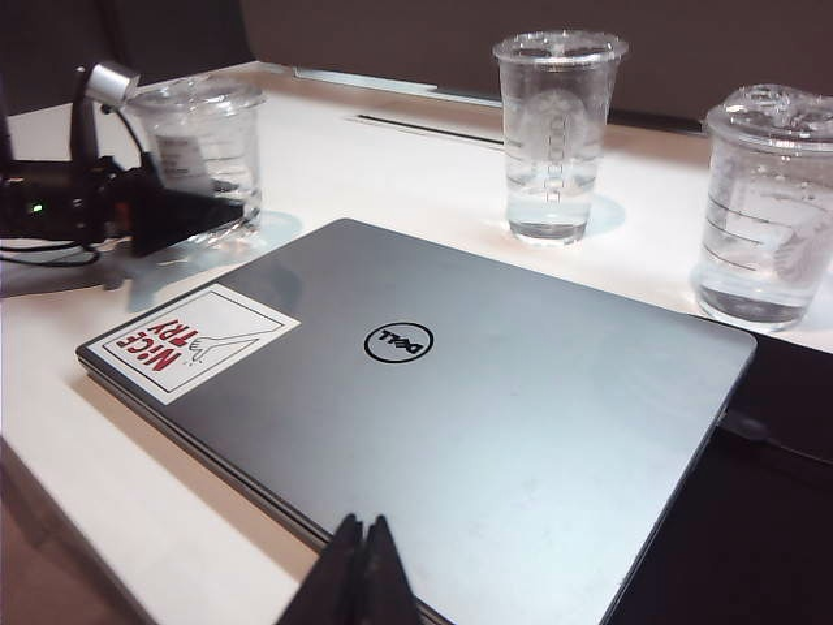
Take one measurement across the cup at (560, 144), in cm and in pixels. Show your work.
True span: about 15.6 cm
Edges: (560, 31), (560, 244)
Span in pixels = 244 - 31 = 213 px
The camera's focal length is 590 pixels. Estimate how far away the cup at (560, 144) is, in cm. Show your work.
Depth = focal length * true span / span in pixels = 590 * 15.6 / 213 = 43.2 cm
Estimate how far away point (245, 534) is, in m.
0.261
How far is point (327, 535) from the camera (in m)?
0.235
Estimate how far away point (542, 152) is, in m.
0.435
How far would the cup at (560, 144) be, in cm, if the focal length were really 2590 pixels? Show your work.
Depth = focal length * true span / span in pixels = 2590 * 15.6 / 213 = 189.7 cm
